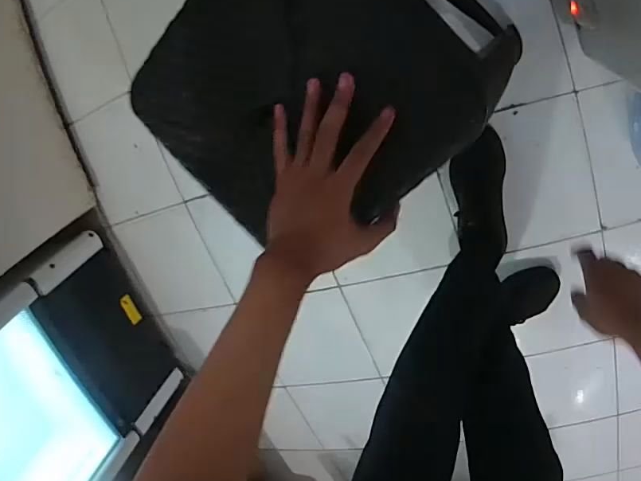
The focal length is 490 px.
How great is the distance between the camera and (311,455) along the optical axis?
1.471 meters

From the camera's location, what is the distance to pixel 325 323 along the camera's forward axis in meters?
1.230

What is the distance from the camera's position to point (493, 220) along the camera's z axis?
88.5 cm

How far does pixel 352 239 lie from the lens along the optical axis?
46.2cm

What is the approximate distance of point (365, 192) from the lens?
0.460 meters

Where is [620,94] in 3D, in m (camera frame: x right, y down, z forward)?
(0.546, -0.262, 0.749)

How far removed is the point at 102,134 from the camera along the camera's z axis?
1.174 metres

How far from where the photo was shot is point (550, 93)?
80.4cm

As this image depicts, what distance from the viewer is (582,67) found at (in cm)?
75.8

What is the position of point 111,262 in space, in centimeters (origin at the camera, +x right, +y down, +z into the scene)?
(-57.7, 6.8, 126.4)

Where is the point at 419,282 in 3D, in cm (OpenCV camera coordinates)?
(22.1, 9.6, 109.3)

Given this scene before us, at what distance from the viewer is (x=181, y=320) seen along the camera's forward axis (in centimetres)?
147.9
